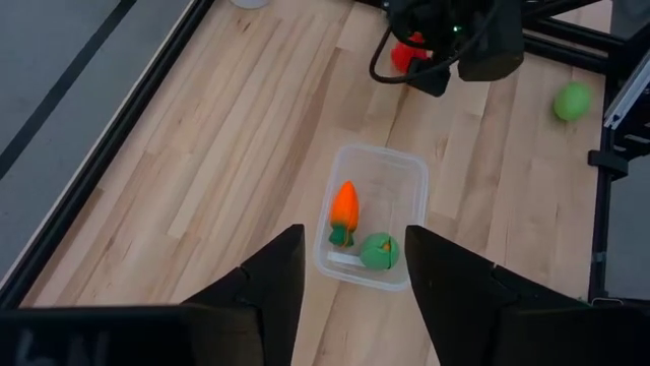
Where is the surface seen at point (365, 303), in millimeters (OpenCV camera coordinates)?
(52, 160, 448)

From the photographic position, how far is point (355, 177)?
506 mm

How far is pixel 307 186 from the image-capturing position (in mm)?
499

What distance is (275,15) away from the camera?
23.84 inches

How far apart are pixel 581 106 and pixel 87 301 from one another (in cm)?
78.4

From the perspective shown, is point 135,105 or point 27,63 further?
point 27,63

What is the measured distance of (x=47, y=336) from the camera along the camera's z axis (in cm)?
3.6

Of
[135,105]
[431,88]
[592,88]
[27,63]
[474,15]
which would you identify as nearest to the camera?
[474,15]

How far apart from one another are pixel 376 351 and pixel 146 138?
18.16 inches

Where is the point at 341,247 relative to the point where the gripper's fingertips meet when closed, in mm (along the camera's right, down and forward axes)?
(10, 68, 357)

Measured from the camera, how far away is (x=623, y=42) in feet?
1.879

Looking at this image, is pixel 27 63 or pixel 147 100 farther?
pixel 27 63

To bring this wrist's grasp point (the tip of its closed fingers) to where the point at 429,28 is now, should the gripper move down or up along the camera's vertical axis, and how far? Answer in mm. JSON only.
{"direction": "up", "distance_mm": 228}

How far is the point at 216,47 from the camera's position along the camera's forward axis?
577 mm

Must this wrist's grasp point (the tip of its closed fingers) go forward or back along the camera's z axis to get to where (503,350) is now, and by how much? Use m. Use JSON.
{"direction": "back", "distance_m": 0.052}

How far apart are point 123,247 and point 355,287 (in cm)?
33.0

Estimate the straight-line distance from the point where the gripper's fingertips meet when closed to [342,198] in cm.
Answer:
33.9

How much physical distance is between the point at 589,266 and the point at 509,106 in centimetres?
27.7

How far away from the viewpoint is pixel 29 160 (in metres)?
1.397

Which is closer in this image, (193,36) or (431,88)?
(431,88)

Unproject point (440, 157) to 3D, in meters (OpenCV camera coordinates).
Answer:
(0.180, -0.046, 0.522)

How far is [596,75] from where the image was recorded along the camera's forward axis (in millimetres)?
587

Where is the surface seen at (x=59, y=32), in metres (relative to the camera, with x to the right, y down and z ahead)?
(-1.343, -0.772, 1.632)

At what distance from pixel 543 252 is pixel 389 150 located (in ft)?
0.919

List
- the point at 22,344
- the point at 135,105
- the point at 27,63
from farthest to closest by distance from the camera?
the point at 27,63 → the point at 135,105 → the point at 22,344

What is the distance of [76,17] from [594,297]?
2294 millimetres

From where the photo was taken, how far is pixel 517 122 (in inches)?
21.60
